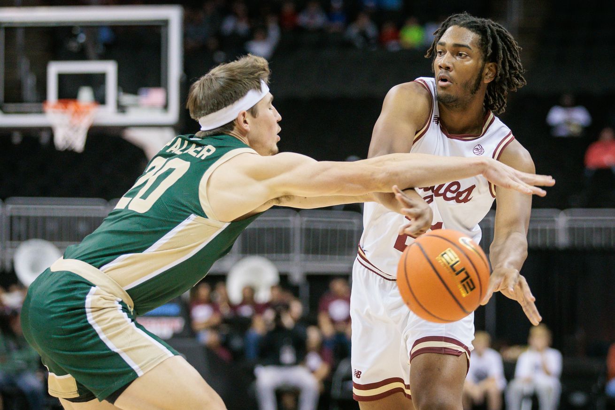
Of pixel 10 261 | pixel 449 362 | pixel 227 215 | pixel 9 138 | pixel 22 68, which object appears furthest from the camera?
pixel 9 138

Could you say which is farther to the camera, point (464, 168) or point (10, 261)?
point (10, 261)

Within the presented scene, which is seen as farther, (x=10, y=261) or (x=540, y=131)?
(x=540, y=131)

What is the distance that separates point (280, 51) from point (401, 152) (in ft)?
42.4

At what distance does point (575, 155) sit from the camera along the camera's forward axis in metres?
17.1

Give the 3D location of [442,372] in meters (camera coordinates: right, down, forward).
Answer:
(0.77, 0.95, 4.49)

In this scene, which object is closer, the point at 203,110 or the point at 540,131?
the point at 203,110

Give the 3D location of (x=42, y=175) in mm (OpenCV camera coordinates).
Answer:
(-5685, -624, 16906)

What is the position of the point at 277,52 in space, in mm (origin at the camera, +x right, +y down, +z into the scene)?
(-653, -3288, 16984)

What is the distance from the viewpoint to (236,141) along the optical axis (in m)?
4.02

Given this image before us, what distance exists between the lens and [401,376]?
4922 mm

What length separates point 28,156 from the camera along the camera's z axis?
56.3 feet

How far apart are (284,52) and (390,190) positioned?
1340 centimetres

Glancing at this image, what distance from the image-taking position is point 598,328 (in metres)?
13.8

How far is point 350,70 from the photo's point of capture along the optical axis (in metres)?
16.8

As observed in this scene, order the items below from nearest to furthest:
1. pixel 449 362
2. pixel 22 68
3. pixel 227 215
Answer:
pixel 227 215, pixel 449 362, pixel 22 68

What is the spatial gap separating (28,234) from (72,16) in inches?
194

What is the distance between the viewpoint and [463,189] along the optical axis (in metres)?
4.75

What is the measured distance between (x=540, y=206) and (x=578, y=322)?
122 inches

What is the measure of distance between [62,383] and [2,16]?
9.31 metres

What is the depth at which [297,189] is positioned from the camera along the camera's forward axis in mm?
3799

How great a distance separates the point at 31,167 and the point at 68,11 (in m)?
6.07

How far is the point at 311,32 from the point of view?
17859 mm
